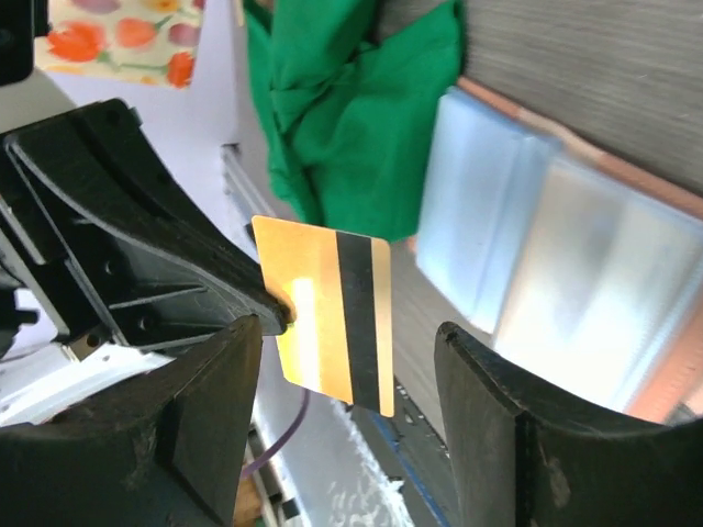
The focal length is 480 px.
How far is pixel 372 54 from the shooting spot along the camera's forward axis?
261 millimetres

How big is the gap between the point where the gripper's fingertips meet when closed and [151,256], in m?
0.09

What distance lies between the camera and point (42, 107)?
0.20 meters

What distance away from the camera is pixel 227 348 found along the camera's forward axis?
11.1 cm

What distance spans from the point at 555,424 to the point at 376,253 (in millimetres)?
95

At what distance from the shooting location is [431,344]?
0.29m

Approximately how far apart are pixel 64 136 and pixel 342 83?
0.16 meters

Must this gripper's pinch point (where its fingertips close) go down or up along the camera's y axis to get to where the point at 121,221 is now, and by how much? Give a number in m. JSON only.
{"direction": "up", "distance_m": 0.036}

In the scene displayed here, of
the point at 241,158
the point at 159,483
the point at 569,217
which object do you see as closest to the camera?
the point at 159,483

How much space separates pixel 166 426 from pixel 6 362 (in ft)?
1.53

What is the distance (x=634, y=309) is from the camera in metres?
0.16

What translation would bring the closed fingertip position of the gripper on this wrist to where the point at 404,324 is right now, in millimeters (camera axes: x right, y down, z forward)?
(37, 21, 168)

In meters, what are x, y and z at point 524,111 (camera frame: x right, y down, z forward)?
(0.069, -0.060, 0.187)

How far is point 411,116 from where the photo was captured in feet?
0.78

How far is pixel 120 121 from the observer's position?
7.88 inches

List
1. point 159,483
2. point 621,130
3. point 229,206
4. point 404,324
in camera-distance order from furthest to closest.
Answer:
point 229,206 → point 404,324 → point 621,130 → point 159,483

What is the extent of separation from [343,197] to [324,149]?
31 mm

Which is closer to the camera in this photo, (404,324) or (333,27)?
(333,27)

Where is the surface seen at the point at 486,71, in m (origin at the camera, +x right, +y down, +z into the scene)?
(0.057, -0.081, 0.201)

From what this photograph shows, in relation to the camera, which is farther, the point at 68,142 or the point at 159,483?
the point at 68,142

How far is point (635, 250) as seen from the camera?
0.509ft

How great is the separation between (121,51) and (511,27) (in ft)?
0.98

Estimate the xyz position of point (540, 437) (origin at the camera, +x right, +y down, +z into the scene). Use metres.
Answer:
(0.026, 0.024, 0.064)

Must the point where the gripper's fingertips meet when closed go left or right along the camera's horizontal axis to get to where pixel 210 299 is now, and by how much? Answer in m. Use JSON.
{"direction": "left", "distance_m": 0.055}

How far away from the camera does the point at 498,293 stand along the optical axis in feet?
0.70

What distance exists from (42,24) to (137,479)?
0.20m

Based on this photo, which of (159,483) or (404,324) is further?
(404,324)
